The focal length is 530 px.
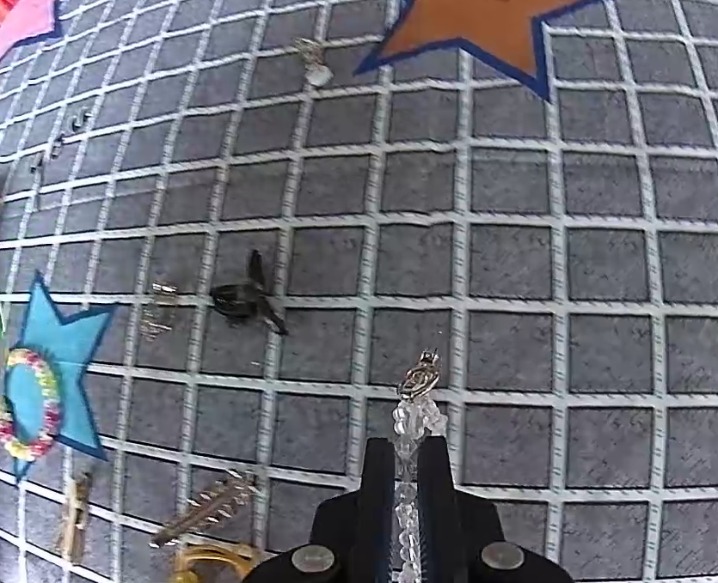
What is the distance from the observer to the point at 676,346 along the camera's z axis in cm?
20.0

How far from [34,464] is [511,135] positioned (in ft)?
1.084

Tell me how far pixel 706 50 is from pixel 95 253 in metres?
0.384

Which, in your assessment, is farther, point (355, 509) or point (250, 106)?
point (250, 106)

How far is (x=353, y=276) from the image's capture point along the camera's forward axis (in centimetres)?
24.6

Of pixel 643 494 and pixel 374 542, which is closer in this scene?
pixel 374 542

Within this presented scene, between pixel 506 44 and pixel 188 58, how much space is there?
0.683ft

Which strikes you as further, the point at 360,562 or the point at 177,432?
the point at 177,432

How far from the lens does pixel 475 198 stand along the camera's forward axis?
242 millimetres

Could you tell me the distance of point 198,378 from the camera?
253 mm

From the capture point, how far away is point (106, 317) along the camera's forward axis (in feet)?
0.920

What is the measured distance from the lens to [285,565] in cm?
7.0

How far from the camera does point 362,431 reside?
226 mm

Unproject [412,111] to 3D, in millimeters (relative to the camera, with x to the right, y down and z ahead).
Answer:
(27, -95, 266)

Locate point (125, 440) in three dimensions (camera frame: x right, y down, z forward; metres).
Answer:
(-0.126, 0.077, 0.255)

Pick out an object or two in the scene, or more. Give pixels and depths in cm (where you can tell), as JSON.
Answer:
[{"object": "counter", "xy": [586, 252], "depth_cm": 22.2}, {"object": "clear bead chain", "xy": [414, 422]}]

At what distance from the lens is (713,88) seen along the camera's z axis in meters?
0.228

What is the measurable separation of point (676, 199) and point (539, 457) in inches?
5.44
